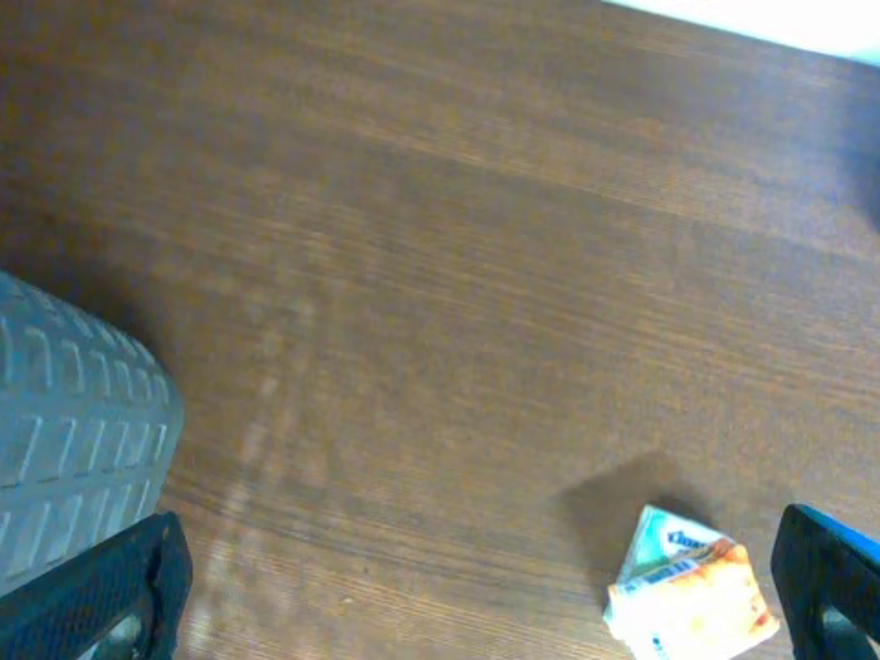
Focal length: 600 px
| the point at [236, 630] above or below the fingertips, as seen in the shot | below |
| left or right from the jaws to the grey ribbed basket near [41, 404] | left |
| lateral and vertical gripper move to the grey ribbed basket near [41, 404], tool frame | left 6.6in and down 2.0in |
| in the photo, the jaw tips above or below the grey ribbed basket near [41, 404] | below |
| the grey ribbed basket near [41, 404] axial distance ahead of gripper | 4.6in |
